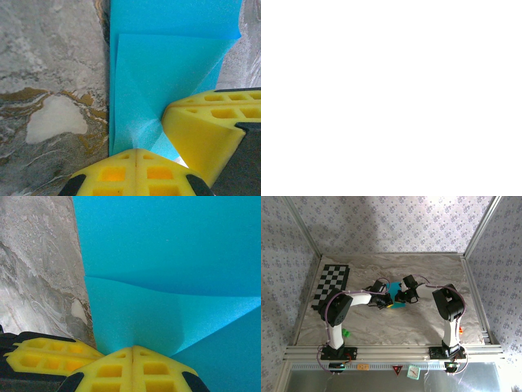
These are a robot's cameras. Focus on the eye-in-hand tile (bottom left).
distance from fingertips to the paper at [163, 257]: 0.06 metres
